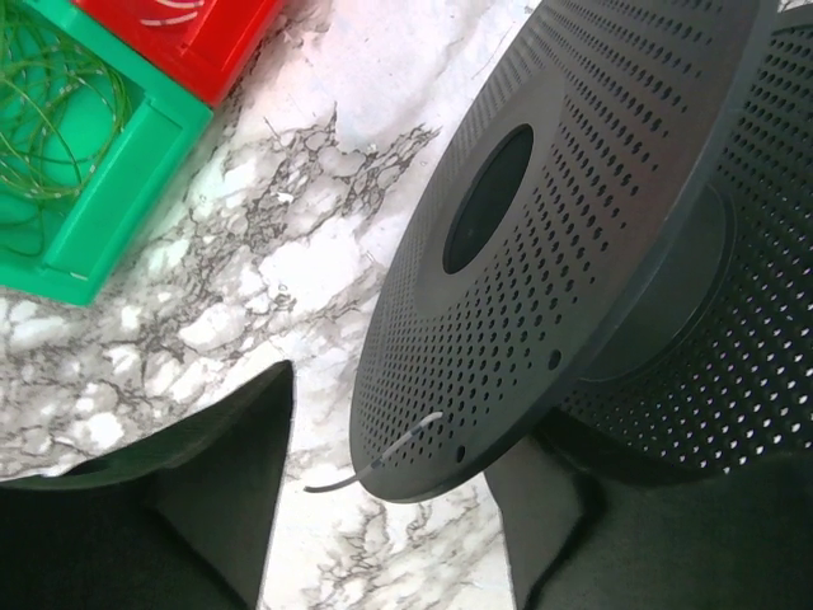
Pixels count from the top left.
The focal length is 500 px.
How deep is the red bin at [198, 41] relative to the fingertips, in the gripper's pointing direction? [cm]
Close to 16.0 cm.
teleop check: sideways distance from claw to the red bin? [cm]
9.1 cm left, approximately.
